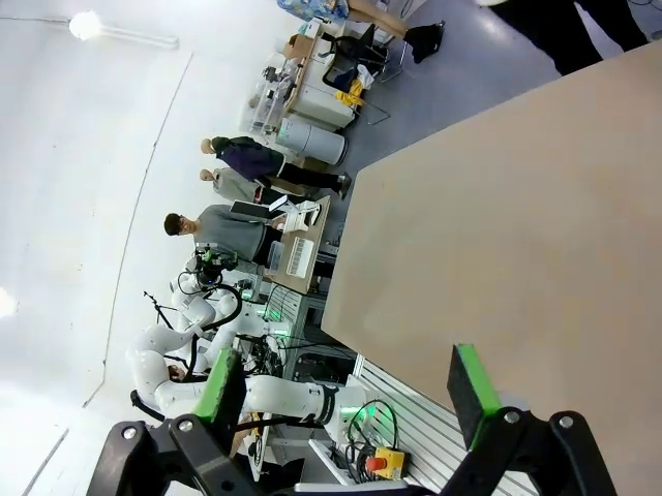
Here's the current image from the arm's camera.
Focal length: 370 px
**the depth at the point at (401, 204)?**
Looks like 1.0 m.

**is the point at (438, 23) behind the point at (179, 28) depth-wise**
nope

**So how far away from us is the point at (124, 248) in this picture?**
Its depth is about 3.6 m.

**Estimate, in the real 3D scene, the distance from the point at (223, 44) to the point at (179, 28).**
It's about 0.6 m.

**Find out if the point at (74, 93) is farther than 2 m from the camera**
yep

